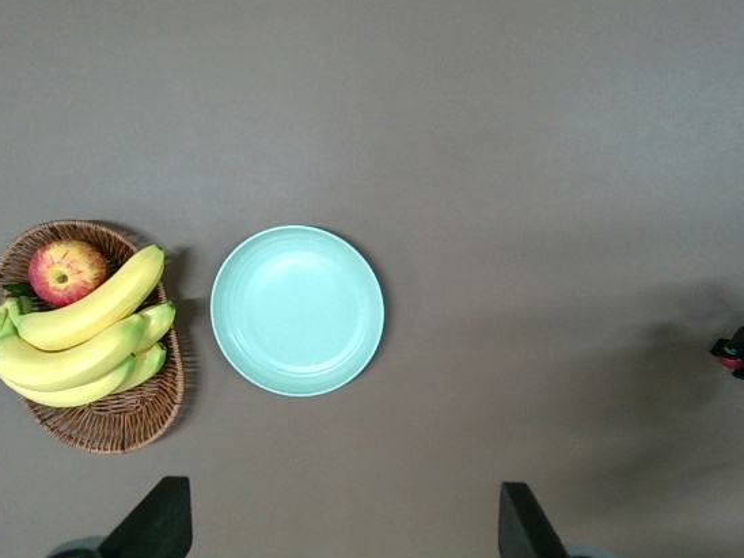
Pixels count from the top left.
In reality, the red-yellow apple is 7 centimetres wide.
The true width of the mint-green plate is 20 centimetres.
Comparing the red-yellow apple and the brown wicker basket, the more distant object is the brown wicker basket.
